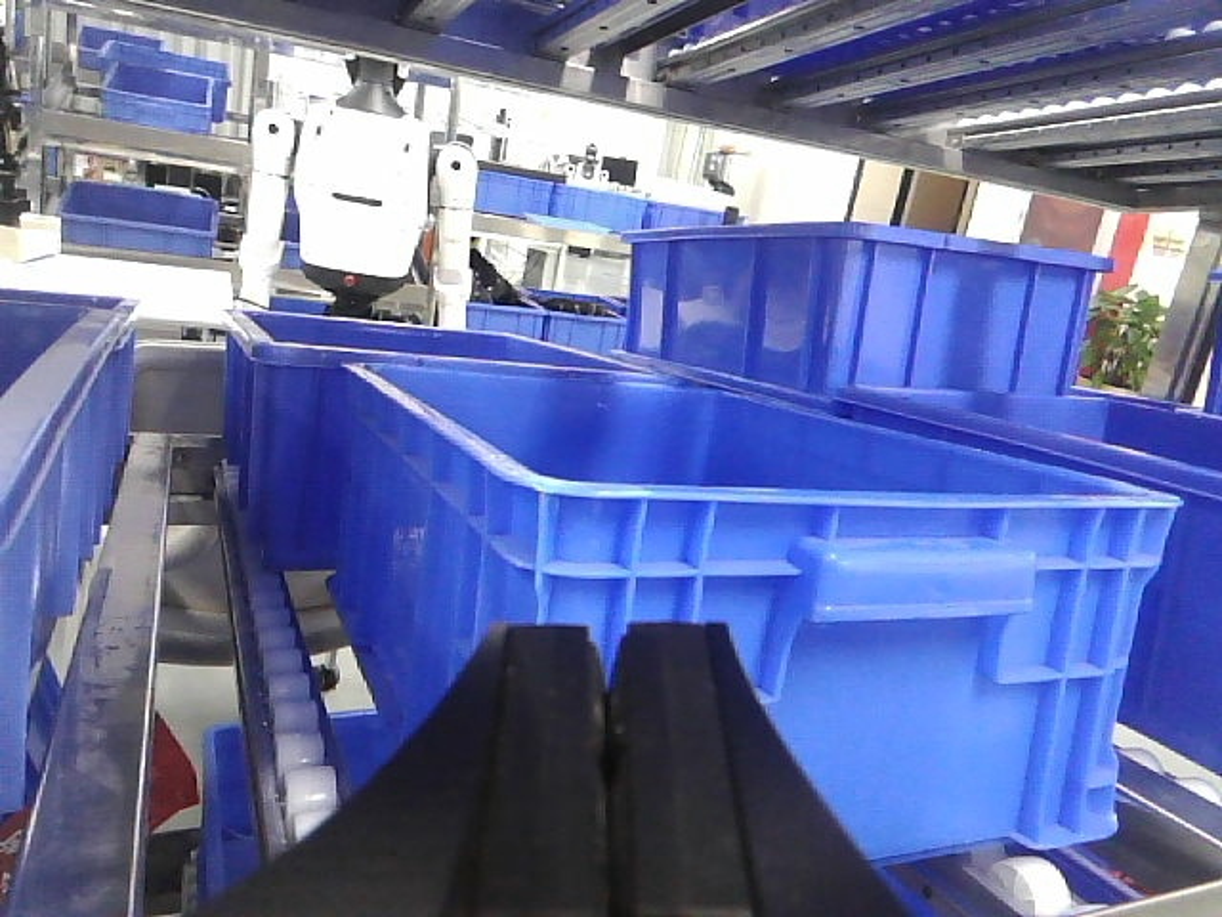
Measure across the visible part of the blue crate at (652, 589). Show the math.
True size ≈ 43.9 cm
Opposite edges: (343, 517), (1118, 698)
Size in the image = √((1118 - 343)² + (698 - 517)²) = 796 px
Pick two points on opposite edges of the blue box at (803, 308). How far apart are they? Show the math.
True size ≈ 49.2 cm
Opposite edges: (631, 308), (1085, 308)
Size in the image = 1085 - 631 = 454 px
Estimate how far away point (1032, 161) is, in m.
1.351
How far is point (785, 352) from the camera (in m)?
0.893
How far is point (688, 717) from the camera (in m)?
0.096
